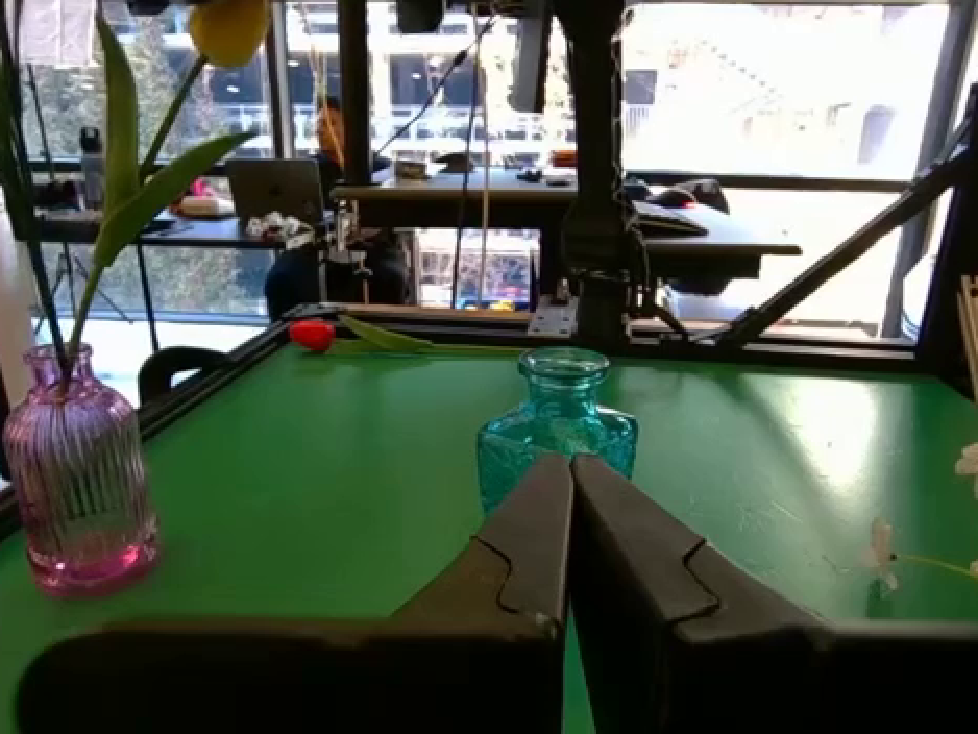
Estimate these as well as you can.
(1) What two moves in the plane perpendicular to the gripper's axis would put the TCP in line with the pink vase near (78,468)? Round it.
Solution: 9 inches to the left, then 4 inches down
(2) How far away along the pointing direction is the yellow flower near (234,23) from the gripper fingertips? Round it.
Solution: 12 inches
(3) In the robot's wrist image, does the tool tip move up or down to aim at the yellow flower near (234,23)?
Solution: up
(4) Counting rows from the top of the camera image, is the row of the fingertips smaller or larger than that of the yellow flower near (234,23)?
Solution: larger
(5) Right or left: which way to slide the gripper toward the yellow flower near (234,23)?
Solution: left
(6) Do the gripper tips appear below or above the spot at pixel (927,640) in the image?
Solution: above
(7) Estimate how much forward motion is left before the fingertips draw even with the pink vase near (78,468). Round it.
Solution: 8 inches
